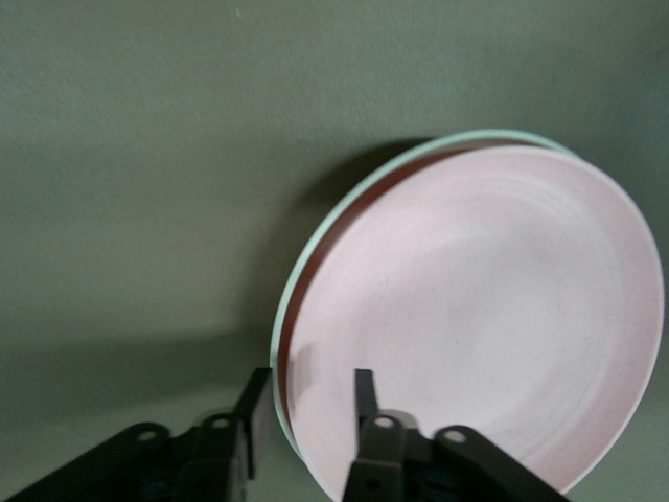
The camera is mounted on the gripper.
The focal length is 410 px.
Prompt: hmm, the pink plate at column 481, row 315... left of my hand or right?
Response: right

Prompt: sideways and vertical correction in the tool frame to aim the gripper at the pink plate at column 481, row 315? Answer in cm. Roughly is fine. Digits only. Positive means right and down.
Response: 8, -3

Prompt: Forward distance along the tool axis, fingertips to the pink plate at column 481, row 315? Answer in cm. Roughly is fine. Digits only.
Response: 4

